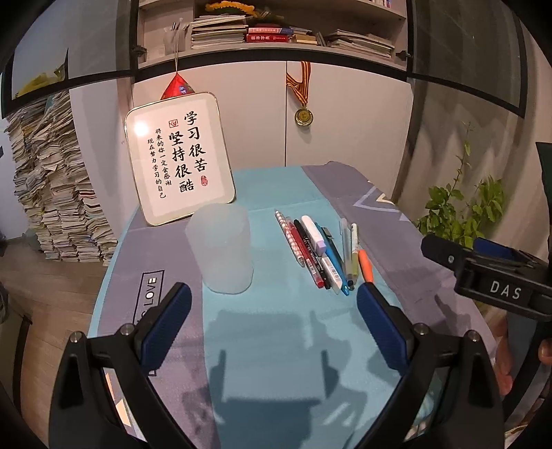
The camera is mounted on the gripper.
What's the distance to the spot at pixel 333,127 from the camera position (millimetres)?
That's 696 mm.

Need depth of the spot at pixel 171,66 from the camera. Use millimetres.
The spot at pixel 171,66 sits about 479 mm away.

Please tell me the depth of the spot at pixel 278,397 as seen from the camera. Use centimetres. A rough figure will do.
The depth is 16 cm.

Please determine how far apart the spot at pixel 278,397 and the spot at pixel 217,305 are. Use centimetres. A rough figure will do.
14 cm or so.

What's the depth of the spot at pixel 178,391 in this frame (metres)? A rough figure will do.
Roughly 0.15 m.

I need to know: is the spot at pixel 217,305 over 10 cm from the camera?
yes

